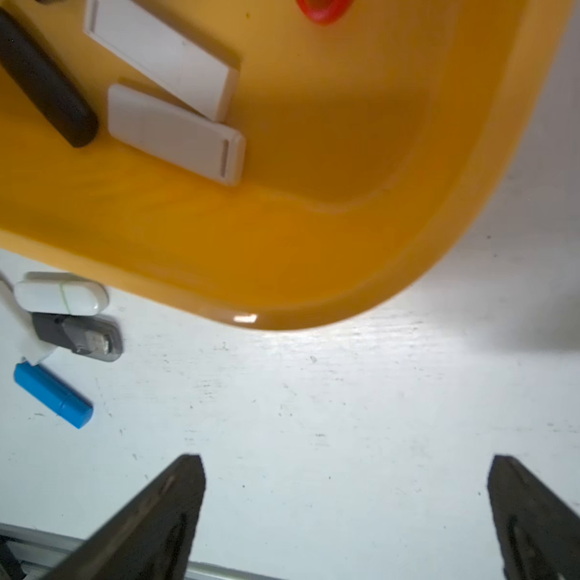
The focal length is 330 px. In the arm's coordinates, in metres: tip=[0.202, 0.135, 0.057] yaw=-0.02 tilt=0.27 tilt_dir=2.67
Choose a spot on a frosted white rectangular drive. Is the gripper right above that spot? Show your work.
Frosted white rectangular drive: at (125, 29)
Going straight down, the gripper lands at: (366, 369)
Gap right in the picture ~ -0.089 m
Gap up in the picture ~ 0.122 m
Picture right, in the arm's axes = (cos(yaw), sin(yaw)) = (cos(-0.02), sin(-0.02)) = (1.000, -0.020)
Picture up, in the arm's axes = (-sin(yaw), cos(yaw)) = (0.020, 1.000)
Move = gap right * picture right + gap up * picture up = -0.089 * (1.000, -0.020) + 0.122 * (0.020, 1.000) = (-0.087, 0.124) m
Target = tip + move = (0.202, 0.135) + (-0.087, 0.124) = (0.115, 0.259) m
Length of the move = sqrt((-0.087)**2 + 0.124**2) = 0.151 m
Lined up (within 0.02 m)? 0.151 >= 0.02, so no
